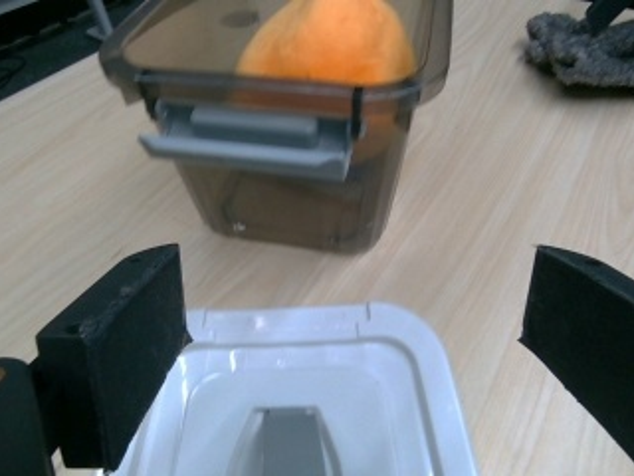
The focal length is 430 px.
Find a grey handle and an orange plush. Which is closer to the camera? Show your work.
Grey handle: pixel (280, 143), depth ≈ 19.1 cm
Orange plush: pixel (329, 40), depth ≈ 26.3 cm
Compare the depths: 19.1 < 26.3
Answer: grey handle
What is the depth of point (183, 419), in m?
0.22
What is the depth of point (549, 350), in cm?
9.1
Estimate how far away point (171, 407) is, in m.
0.22
